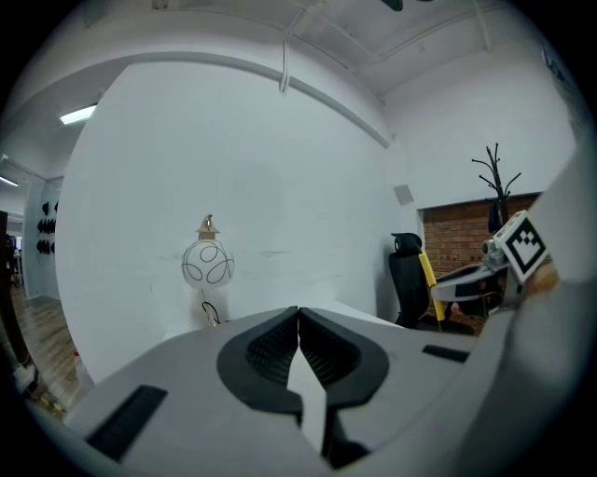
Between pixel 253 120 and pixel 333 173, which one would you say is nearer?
pixel 253 120

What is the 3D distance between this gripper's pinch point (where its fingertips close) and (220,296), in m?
0.499

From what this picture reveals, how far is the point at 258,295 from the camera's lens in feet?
1.779

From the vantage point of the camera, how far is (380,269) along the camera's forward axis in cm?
101.7

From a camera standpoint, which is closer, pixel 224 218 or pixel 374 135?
pixel 224 218

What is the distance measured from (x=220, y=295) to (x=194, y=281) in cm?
24.0

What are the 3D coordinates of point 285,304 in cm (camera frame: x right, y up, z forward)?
(-6.0, -29.7, 59.9)

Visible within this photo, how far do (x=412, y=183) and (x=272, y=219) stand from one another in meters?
1.553

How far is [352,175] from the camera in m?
0.897

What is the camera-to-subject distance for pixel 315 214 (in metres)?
0.711

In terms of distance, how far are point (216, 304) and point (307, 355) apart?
0.510m

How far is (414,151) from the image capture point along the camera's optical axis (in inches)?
45.72

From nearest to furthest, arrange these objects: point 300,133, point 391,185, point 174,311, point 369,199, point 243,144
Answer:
point 174,311 < point 243,144 < point 300,133 < point 369,199 < point 391,185

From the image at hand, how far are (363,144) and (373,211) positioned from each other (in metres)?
0.614

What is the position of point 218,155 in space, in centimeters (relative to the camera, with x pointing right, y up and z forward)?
(-33.1, 34.3, 48.6)

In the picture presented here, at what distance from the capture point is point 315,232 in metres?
0.704

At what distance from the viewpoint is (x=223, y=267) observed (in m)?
0.305

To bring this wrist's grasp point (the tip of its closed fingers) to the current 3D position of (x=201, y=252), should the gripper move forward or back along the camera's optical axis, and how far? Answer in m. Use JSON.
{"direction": "forward", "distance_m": 0.172}

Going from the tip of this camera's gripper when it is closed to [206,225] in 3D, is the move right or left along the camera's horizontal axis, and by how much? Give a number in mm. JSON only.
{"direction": "left", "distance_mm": 246}

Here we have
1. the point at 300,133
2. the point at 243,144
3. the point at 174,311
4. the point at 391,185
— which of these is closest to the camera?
the point at 174,311

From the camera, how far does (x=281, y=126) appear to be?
639 millimetres

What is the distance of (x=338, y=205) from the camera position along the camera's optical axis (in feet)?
2.631

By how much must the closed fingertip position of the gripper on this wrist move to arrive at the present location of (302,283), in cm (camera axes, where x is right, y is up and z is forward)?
(0.9, -16.3, 54.0)

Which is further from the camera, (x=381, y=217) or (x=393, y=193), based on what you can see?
(x=393, y=193)

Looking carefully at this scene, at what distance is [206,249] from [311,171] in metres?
0.637

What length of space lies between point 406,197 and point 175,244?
182.9 cm

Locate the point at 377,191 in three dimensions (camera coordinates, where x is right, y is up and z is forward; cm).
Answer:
(65.6, 39.4, 106.6)
